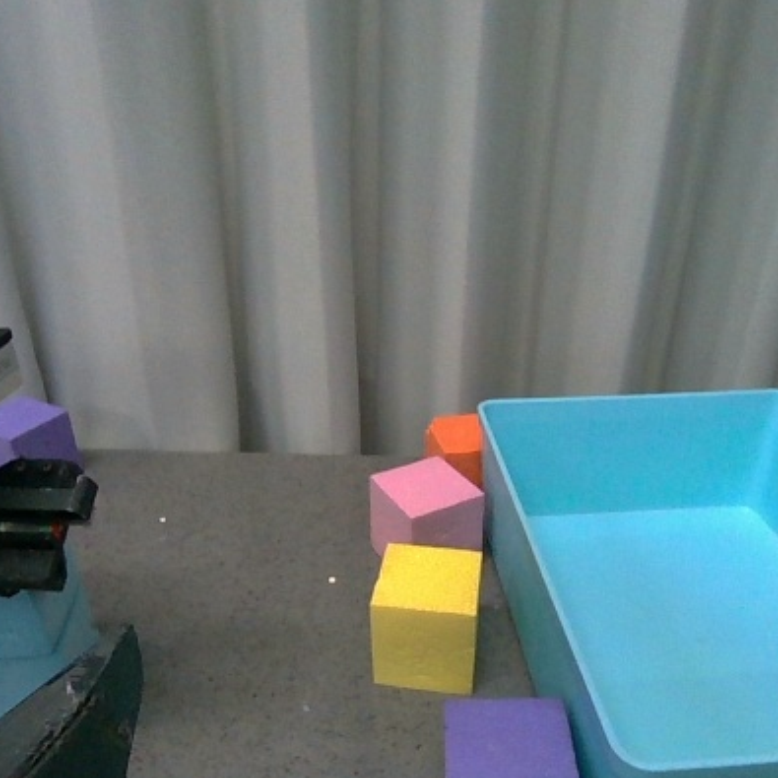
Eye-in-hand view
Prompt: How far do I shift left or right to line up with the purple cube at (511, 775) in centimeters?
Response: 4.7 cm right

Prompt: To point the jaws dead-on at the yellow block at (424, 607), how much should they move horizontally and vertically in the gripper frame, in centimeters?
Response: 1.4 cm right; 21.0 cm down

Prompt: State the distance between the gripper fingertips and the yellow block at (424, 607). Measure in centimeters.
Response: approximately 33.3 cm

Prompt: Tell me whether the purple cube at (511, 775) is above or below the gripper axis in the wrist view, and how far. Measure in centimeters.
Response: 21.4 cm down

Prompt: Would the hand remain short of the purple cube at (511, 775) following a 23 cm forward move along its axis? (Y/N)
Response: N

